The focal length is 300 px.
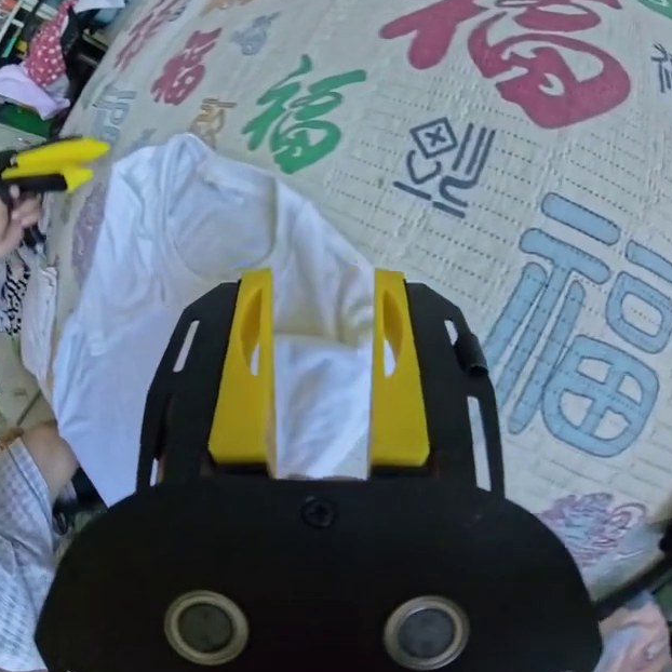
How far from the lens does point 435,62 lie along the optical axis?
0.14 meters

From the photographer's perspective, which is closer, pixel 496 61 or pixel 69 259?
pixel 496 61

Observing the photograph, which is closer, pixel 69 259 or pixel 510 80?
pixel 510 80

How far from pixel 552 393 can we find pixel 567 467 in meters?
0.05

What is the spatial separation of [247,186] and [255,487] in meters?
0.22

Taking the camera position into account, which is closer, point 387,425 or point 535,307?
point 387,425

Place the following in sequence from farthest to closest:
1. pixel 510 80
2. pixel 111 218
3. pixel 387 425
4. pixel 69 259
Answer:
pixel 69 259, pixel 111 218, pixel 510 80, pixel 387 425

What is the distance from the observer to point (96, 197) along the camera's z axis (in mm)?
321

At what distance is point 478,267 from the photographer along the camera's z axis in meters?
0.16

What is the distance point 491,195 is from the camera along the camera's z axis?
0.15m

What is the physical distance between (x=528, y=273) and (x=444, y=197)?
0.214ft

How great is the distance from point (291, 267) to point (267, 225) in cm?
3.8

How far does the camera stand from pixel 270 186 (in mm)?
201

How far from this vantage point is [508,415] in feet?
0.52

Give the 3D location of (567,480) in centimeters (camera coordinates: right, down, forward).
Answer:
(14.1, 9.5, 14.7)

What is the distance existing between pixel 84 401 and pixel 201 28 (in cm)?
55.0

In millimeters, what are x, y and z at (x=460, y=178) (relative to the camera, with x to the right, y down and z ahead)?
(74, -89, 153)

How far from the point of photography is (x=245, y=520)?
1.93 inches

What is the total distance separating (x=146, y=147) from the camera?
10.56 inches

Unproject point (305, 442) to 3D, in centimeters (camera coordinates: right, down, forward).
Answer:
(-2.1, 7.5, 21.1)

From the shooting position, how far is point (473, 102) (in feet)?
0.46

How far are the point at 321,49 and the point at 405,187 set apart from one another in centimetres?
15.2

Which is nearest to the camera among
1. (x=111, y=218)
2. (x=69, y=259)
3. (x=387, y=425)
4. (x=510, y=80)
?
(x=387, y=425)
